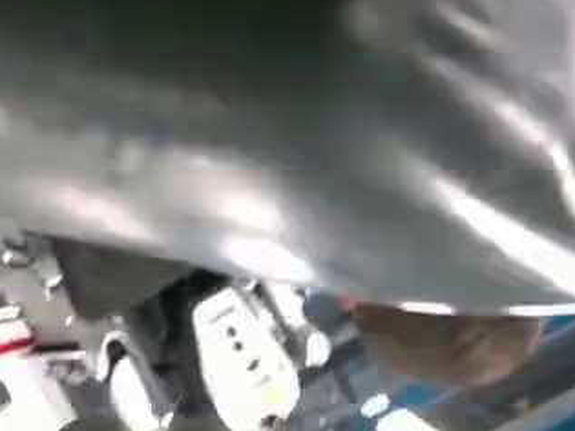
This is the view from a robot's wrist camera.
Depth to the spot at 229,399, please. Give it in feet. Round it.

6

What's the range from the camera to the spot at 236,369 (feet)? Round it.

6

Estimate the distance between the camera and the spot at 146,384. Give it in feet. Round it.

6

From where this photo was taken, how far away is the spot at 167,318 (feet)? Round it.

6

Depth estimate for the spot at 135,357, please. Give it in feet. Round it.

6

